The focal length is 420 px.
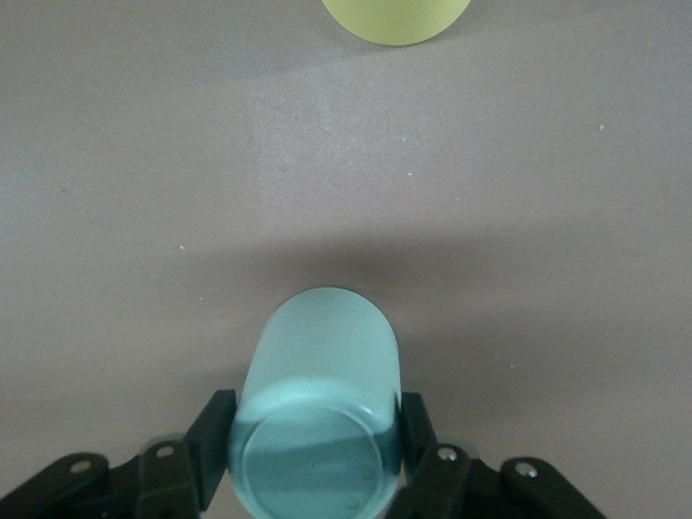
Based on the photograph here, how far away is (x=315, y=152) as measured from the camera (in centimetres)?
19.5

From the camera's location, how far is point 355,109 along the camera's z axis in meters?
0.191

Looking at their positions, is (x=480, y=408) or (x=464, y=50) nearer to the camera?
(x=464, y=50)

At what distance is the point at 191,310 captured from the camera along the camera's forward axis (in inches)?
8.18

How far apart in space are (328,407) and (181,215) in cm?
12.4

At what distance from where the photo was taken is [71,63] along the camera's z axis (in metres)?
0.192

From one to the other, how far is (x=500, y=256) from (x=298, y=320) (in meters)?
0.100

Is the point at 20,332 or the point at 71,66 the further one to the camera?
the point at 20,332

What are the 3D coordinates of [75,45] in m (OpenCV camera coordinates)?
(-0.126, -0.099, 0.190)

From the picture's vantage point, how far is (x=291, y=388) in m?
0.129

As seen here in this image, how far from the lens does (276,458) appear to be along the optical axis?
0.130 meters

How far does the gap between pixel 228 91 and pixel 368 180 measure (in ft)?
0.249

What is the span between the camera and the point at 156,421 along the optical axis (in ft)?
0.713

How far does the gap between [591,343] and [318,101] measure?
0.176 metres

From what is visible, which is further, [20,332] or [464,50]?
[20,332]

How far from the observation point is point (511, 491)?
99 millimetres

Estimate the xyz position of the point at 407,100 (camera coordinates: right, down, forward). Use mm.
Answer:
(27, -73, 190)

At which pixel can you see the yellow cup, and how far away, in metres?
(396,16), 0.170 metres
